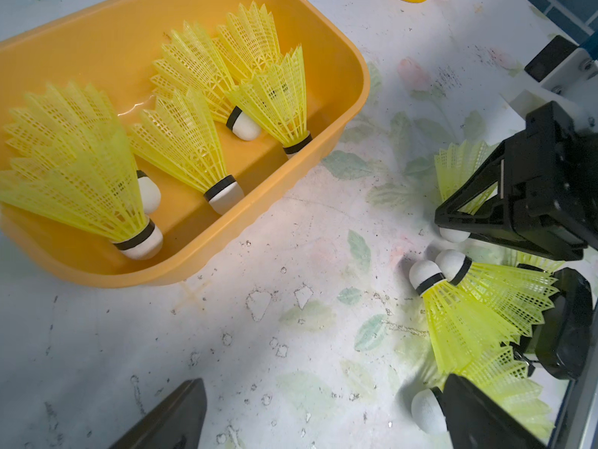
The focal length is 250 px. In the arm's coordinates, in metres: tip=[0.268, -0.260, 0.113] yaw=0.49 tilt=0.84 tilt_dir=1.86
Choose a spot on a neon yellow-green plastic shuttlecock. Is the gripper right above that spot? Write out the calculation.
Neon yellow-green plastic shuttlecock: at (246, 41)
Spot straight below the gripper: (293, 359)
Offset right in the image ≈ -0.053 m
Offset up in the image ≈ 0.226 m
Image right, in the arm's axes = (cos(yaw), sin(yaw)) = (cos(0.49), sin(0.49)) = (0.882, 0.471)
Image up, in the arm's axes = (-sin(yaw), cos(yaw)) = (-0.471, 0.882)
Move = offset right · image right + offset up · image up = -0.053 · (0.882, 0.471) + 0.226 · (-0.471, 0.882) = (-0.153, 0.174) m
Goal = tip + move = (0.268, -0.260) + (-0.153, 0.174) = (0.115, -0.086) m
Distance to move = √((-0.153)² + 0.174²) = 0.232 m
Lined up (within 0.02 m)? 0.232 ≥ 0.02, so no
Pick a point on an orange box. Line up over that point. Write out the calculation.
Orange box: at (97, 47)
Spot straight below the gripper: (293, 359)
Offset right in the image ≈ -0.148 m
Offset up in the image ≈ 0.191 m
Image right, in the arm's axes = (cos(yaw), sin(yaw)) = (cos(0.49), sin(0.49)) = (0.882, 0.471)
Image up, in the arm's axes = (-sin(yaw), cos(yaw)) = (-0.471, 0.882)
Move = offset right · image right + offset up · image up = -0.148 · (0.882, 0.471) + 0.191 · (-0.471, 0.882) = (-0.220, 0.099) m
Goal = tip + move = (0.268, -0.260) + (-0.220, 0.099) = (0.048, -0.161) m
Distance to move = √((-0.220)² + 0.099²) = 0.241 m
Lined up before the move (within 0.02 m)? 0.241 ≥ 0.02, so no
